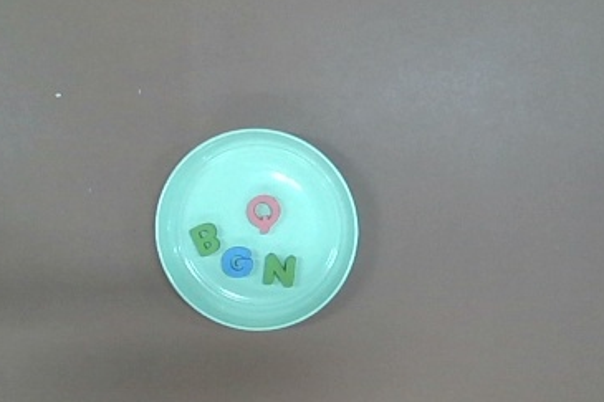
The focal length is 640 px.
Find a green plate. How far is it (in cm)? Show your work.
Position in the image: (257, 215)
Edges: (156, 229), (358, 229)
Size in the image = 358 - 156 = 202 px
Actual size: about 19.8 cm
Depth = focal length * actual size / size in the image = 640 * 19.8 / 202 = 62.7 cm
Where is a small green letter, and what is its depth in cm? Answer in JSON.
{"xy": [278, 272], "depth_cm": 65.0}
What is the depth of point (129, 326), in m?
0.67
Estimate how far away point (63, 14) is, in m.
0.62
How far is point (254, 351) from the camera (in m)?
0.67
